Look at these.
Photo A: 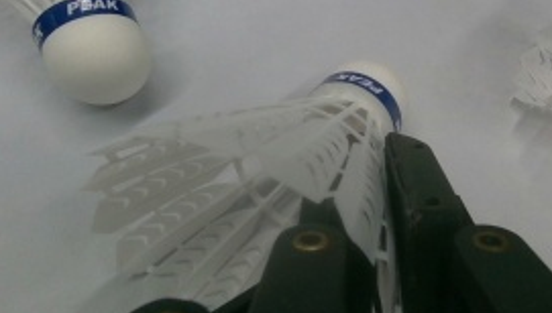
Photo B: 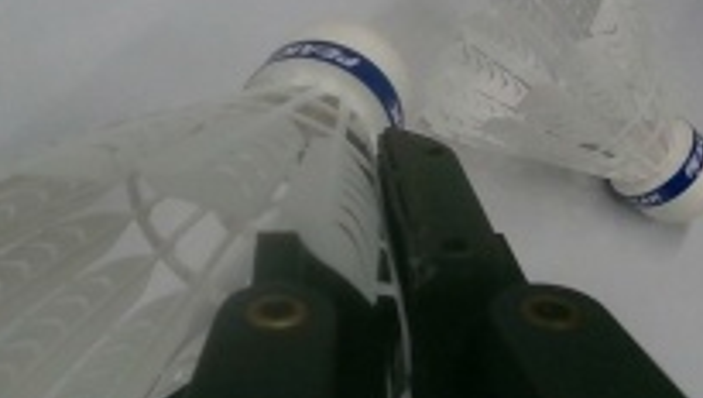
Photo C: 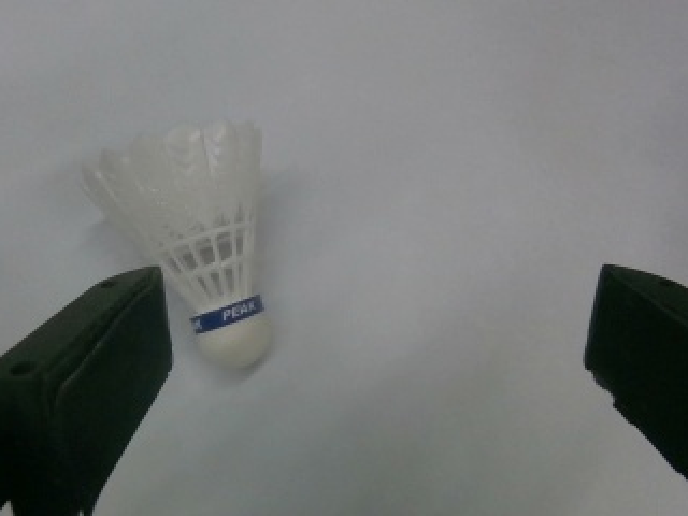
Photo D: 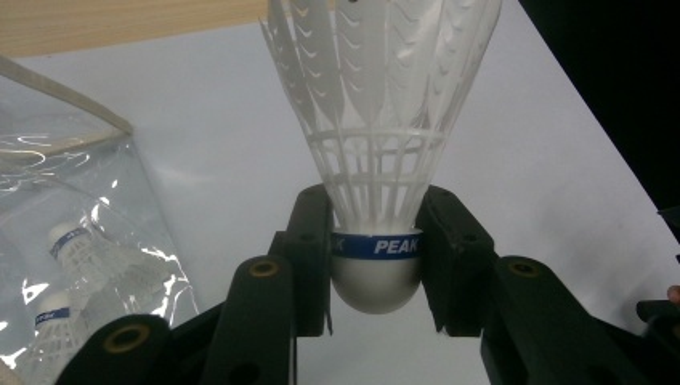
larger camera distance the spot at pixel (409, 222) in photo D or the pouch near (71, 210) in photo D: the pouch near (71, 210) in photo D
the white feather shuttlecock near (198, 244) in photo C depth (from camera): 15.1cm
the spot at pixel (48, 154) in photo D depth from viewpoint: 27.2cm
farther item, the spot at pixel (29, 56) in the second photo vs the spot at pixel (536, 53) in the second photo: the spot at pixel (536, 53) in the second photo
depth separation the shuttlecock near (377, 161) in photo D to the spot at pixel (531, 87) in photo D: 39.6cm
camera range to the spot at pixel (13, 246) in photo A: 11.0cm
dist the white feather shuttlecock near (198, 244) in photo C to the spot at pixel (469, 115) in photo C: 16.8cm
